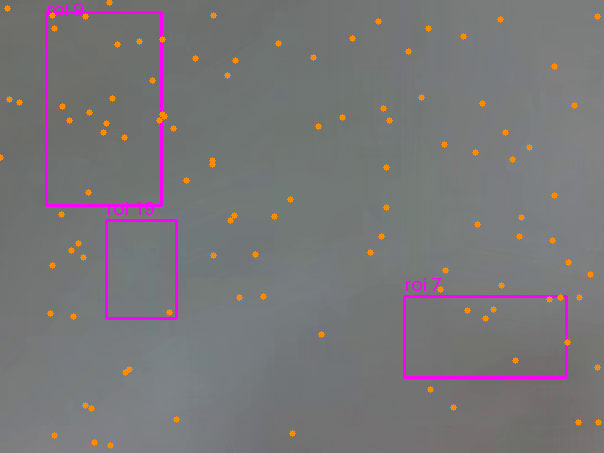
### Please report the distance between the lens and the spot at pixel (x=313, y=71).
roughly 8.7 inches

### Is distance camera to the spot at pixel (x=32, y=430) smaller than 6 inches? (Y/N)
N

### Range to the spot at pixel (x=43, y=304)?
roughly 8.6 inches

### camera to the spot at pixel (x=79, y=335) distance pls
roughly 8.5 inches

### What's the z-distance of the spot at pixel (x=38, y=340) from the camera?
roughly 8.5 inches

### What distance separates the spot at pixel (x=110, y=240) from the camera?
roughly 8.6 inches

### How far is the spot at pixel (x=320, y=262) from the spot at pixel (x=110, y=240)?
roughly 2.2 inches

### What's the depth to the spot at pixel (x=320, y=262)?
roughly 8.4 inches

